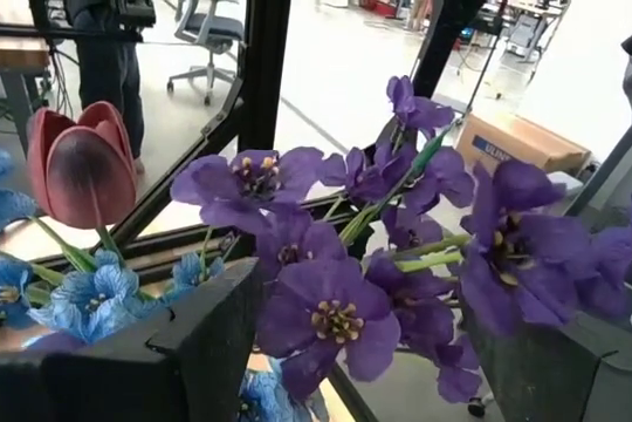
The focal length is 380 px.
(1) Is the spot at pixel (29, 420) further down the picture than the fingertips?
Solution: Yes.
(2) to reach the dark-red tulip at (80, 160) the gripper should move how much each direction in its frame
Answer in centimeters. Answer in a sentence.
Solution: Shift 9.6 cm left, 2.9 cm up and 3.0 cm forward.
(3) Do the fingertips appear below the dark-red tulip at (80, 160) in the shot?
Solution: Yes.
